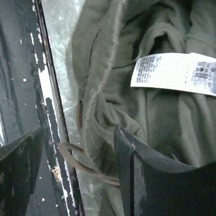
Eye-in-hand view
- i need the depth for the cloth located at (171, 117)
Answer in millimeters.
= 193
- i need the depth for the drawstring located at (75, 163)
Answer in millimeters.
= 202
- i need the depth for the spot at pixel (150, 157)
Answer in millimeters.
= 86
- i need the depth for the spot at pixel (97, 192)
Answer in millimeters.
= 211
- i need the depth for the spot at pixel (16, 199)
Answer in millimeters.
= 86
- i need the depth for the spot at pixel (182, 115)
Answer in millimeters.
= 181
